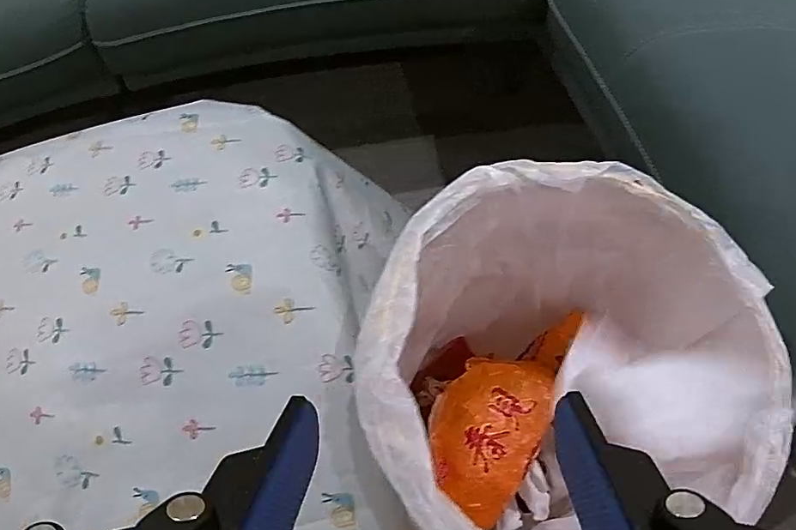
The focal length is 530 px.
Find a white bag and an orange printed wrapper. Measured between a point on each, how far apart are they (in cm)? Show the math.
White bag: pixel (677, 360), depth ≈ 36.1 cm
Orange printed wrapper: pixel (490, 418), depth ≈ 37.4 cm
Difference across the image ≈ 14.6 cm
Depth difference = 37.4 - 36.1 = 1.3 cm
Straight-line distance = sqrt(difference across the image^2 + depth difference^2) = sqrt(14.6^2 + 1.3^2) = 14.7 cm
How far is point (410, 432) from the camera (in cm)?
21.6
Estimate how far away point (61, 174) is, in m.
0.30
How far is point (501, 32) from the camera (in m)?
0.81
